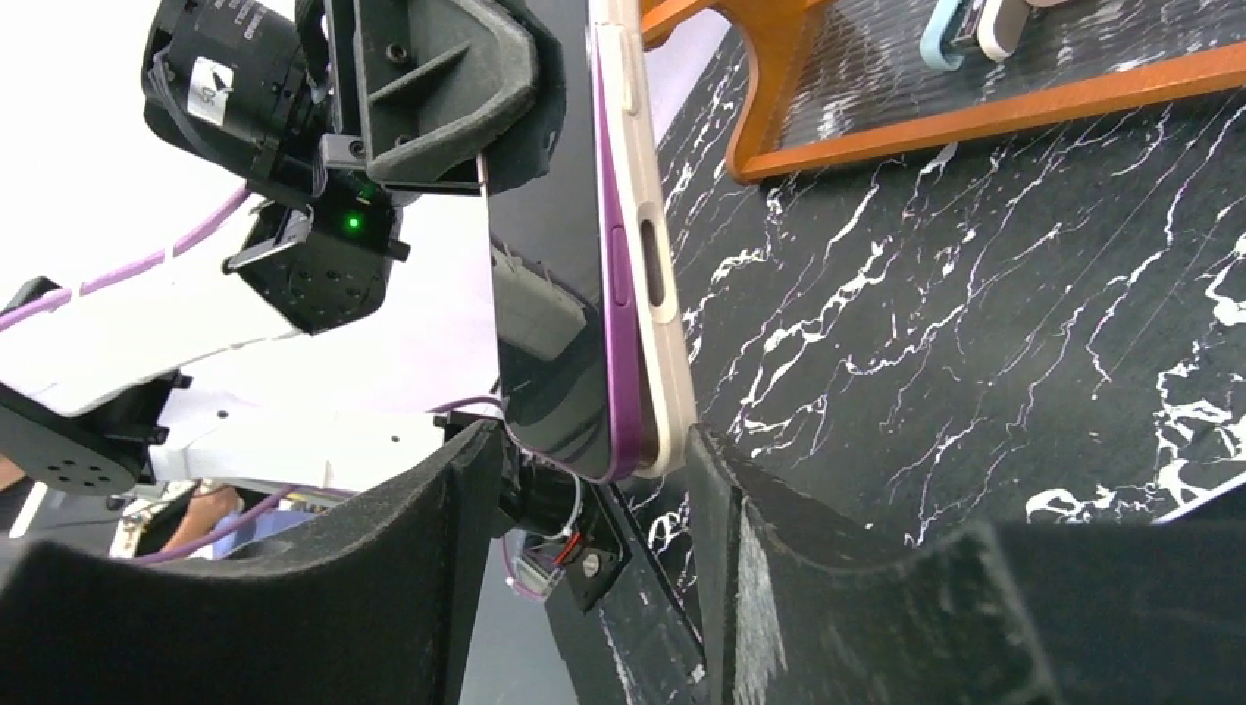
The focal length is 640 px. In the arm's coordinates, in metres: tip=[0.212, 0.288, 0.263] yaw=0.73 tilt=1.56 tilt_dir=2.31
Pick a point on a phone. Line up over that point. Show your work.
Phone: pixel (585, 301)
Going straight down, the gripper lands at: (590, 434)
Offset right in the image ≈ 0.017 m
Offset up in the image ≈ 0.021 m
Image right, in the arm's axes = (cos(yaw), sin(yaw)) = (cos(0.73), sin(0.73)) = (0.745, 0.667)
Image up, in the arm's axes = (-sin(yaw), cos(yaw)) = (-0.667, 0.745)
Move = offset right · image right + offset up · image up = 0.017 · (0.745, 0.667) + 0.021 · (-0.667, 0.745) = (-0.001, 0.027) m
Goal = tip + move = (0.212, 0.288) + (-0.001, 0.027) = (0.211, 0.315) m
Length of the move = √((-0.001)² + 0.027²) = 0.027 m
Lined up before moving (within 0.02 m)? 0.027 ≥ 0.02, so no
